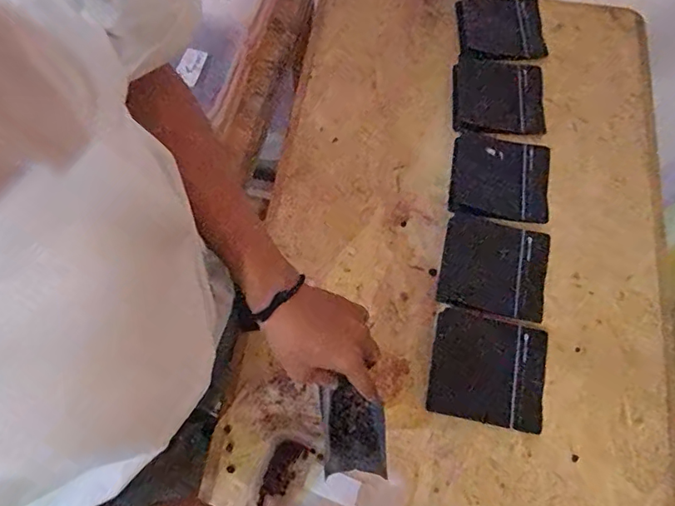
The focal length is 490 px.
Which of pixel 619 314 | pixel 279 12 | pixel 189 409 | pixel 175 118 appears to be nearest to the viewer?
pixel 189 409

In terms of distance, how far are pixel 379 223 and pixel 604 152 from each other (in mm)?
378

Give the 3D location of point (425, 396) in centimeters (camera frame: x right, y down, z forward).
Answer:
(11.5, 18.9, 65.6)

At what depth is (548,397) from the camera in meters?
0.666

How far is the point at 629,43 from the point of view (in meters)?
0.880

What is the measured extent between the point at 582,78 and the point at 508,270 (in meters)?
0.373

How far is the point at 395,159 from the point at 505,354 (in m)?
0.331

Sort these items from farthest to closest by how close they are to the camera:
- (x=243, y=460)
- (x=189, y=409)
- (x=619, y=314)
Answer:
(x=619, y=314) > (x=243, y=460) > (x=189, y=409)

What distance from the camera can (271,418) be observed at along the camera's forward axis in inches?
24.87

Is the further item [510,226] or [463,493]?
[510,226]

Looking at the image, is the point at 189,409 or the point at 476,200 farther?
the point at 476,200

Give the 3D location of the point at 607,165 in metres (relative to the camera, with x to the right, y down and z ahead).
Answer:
(0.420, -0.137, 0.785)

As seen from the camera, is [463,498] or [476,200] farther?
[476,200]

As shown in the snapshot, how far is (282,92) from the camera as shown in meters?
0.829

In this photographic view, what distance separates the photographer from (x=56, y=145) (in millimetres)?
217

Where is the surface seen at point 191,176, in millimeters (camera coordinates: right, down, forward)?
(-125, -65, 418)

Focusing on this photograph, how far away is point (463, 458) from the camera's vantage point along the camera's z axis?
628 mm

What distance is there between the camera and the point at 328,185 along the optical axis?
0.764 metres

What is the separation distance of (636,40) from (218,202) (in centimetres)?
84.4

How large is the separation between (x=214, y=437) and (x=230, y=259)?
1.017ft

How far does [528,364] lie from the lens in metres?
0.661

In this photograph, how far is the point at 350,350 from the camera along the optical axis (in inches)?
17.64

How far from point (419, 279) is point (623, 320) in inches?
11.32
